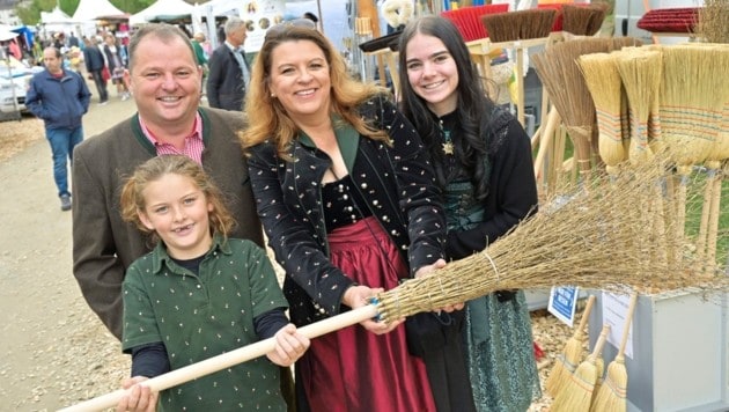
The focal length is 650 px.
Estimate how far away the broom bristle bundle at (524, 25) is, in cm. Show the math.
Edges: (482, 21), (557, 12)
True size ≈ 37.7 cm
Size in pixels = √((557 - 482)² + (21 - 12)²) = 76 px
Depth = focal length · true size / size in pixels = 650 · 37.7 / 76 = 322.4 cm
